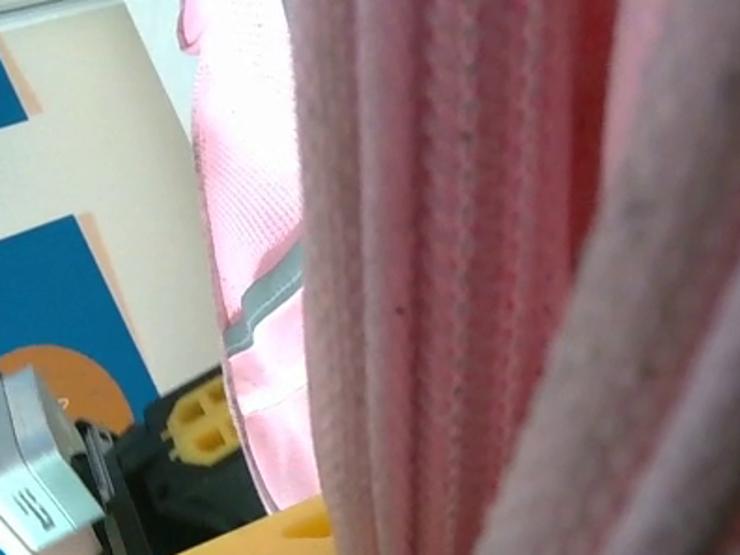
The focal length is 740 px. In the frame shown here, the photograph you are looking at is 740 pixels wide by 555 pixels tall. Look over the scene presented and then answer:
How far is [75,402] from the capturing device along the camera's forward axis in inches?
29.45

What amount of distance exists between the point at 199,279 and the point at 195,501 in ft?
1.84

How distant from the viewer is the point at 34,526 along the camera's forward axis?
235 millimetres

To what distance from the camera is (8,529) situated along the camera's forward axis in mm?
235

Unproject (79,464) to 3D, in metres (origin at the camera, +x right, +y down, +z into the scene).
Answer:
(-0.096, 0.062, 0.250)

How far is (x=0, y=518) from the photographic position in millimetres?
230

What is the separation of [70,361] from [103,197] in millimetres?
173

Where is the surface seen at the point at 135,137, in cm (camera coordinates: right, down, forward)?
(-25.3, -15.2, 81.0)

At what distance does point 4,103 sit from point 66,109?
2.27 inches

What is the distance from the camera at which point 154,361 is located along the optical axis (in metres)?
0.78

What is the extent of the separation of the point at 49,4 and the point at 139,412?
0.44 meters

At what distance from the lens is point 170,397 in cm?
29.3

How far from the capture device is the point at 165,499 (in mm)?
265

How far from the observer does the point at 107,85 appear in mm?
809

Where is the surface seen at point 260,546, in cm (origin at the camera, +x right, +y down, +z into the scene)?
(-1.1, 2.7, 7.6)

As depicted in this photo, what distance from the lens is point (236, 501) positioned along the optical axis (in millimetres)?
265

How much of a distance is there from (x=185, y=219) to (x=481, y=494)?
782mm
